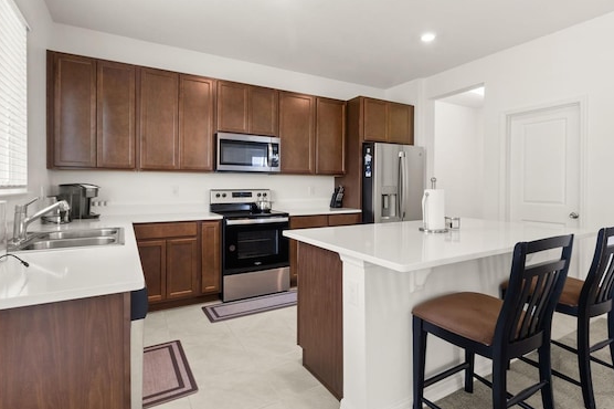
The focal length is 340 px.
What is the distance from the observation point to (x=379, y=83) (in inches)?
197

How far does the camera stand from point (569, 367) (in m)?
2.18

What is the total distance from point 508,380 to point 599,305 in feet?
2.25

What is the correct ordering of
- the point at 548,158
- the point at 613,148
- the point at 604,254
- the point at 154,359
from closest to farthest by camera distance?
1. the point at 604,254
2. the point at 154,359
3. the point at 613,148
4. the point at 548,158

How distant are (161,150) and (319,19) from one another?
2.02 m

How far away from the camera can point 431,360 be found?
191 cm

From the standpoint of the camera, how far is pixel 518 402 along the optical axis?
4.78 feet

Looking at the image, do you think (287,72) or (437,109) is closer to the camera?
(287,72)

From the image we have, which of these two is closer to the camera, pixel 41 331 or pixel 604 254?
pixel 41 331

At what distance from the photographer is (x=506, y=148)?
3.79 meters

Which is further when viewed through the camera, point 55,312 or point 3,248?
point 3,248

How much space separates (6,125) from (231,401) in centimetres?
204

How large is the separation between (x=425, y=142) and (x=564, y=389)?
3.41 m

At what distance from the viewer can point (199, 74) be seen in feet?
12.9

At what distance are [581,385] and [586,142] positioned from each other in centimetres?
232

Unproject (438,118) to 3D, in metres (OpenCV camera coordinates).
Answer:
(2.39, -1.55, 6.03)

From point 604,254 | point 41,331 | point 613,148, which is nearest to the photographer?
point 41,331

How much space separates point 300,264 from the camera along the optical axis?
7.24ft

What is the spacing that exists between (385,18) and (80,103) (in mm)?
2893

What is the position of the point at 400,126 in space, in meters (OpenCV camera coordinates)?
(1.31, -1.10, 4.72)

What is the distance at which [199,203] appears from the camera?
4.04 meters

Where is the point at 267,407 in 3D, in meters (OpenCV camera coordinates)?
(-0.21, 1.08, 1.89)

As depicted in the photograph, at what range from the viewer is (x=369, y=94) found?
205 inches
